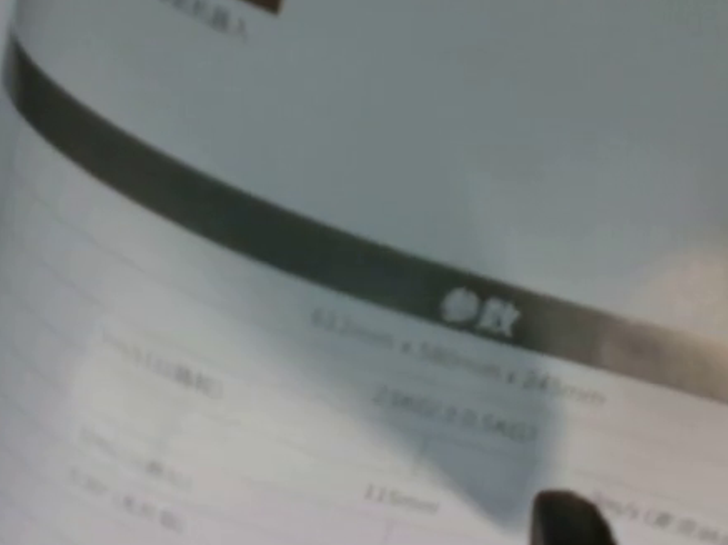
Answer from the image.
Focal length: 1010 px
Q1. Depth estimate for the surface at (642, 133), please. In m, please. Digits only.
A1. 0.125

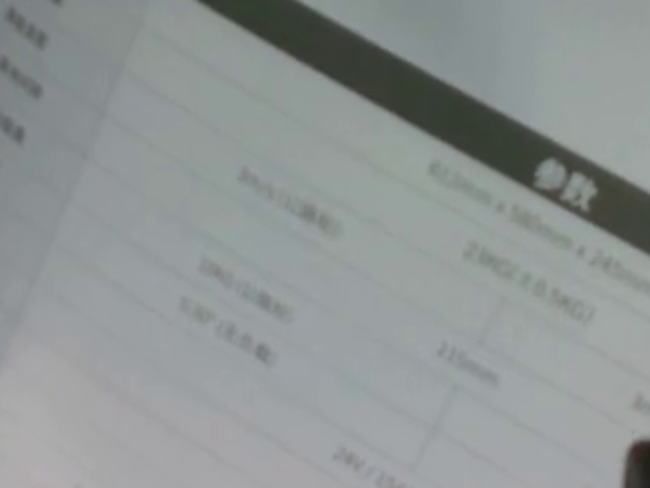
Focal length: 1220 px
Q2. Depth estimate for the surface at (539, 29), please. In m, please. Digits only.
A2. 0.179

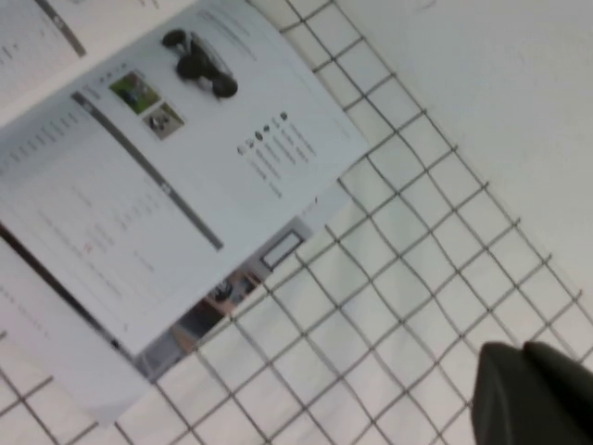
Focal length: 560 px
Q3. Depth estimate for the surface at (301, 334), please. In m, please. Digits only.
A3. 0.480

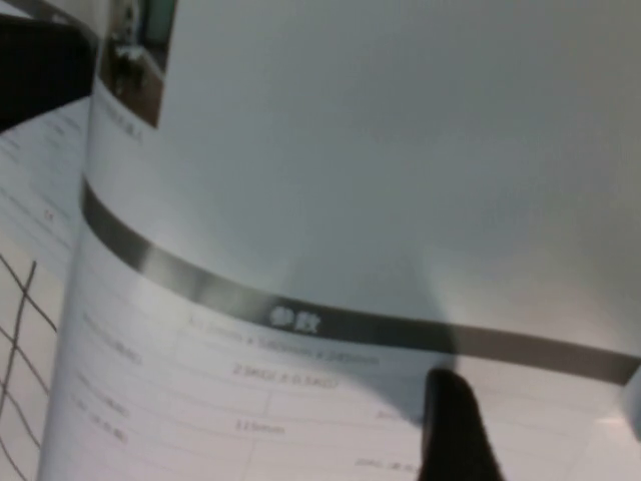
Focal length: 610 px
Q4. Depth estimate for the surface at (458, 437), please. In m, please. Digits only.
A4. 0.091

